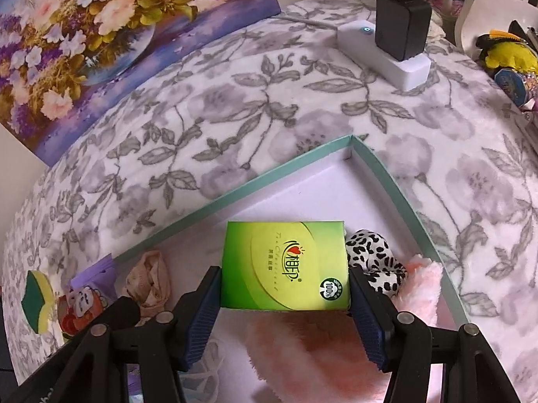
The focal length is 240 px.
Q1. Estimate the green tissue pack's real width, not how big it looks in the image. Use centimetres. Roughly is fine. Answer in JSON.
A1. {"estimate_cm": 6}

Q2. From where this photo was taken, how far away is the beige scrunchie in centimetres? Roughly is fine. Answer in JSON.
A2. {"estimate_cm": 17}

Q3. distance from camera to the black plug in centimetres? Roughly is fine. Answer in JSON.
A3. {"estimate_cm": 17}

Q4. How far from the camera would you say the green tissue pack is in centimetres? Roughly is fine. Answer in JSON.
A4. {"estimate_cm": 11}

